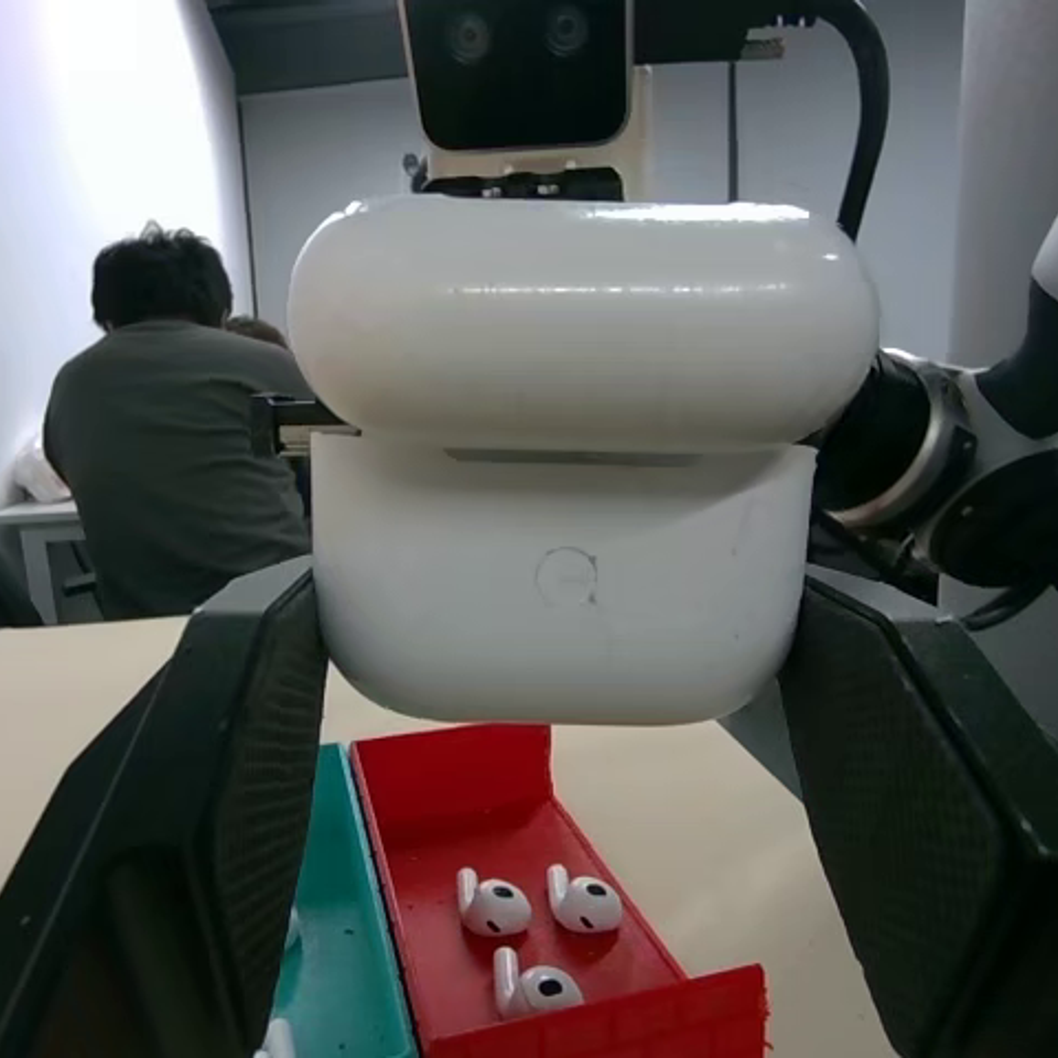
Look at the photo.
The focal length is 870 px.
1. Looking at the white earbud at column 587, row 904, how wide is it, in centimeters? Number only.
2.5
